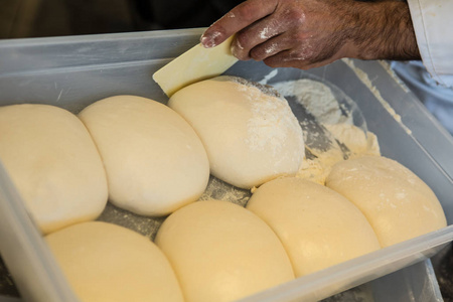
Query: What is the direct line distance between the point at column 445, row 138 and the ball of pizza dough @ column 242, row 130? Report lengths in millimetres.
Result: 227 millimeters
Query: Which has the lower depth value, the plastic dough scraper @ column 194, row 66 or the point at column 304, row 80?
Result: the plastic dough scraper @ column 194, row 66
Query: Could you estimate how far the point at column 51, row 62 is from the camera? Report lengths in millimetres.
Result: 612 millimeters
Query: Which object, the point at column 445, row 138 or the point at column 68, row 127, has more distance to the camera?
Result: the point at column 445, row 138
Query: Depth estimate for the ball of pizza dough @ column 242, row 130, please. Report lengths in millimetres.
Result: 644 millimeters
